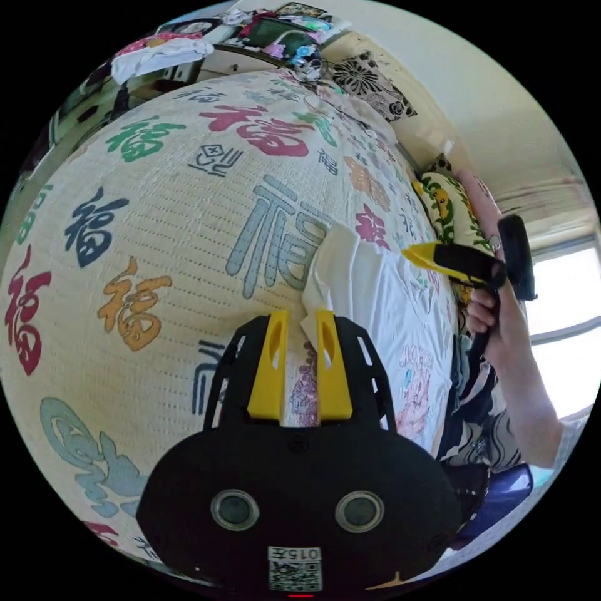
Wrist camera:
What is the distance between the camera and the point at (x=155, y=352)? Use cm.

I'd estimate 9.6 centimeters.

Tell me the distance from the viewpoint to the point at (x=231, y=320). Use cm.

Maybe 13.4 centimeters.

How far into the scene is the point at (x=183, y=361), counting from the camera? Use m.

It's 0.108 meters away.

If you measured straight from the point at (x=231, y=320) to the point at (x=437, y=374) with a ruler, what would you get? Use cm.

I get 60.4 centimeters.

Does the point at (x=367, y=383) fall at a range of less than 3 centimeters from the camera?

No.

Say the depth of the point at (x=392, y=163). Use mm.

Depth: 572 millimeters.

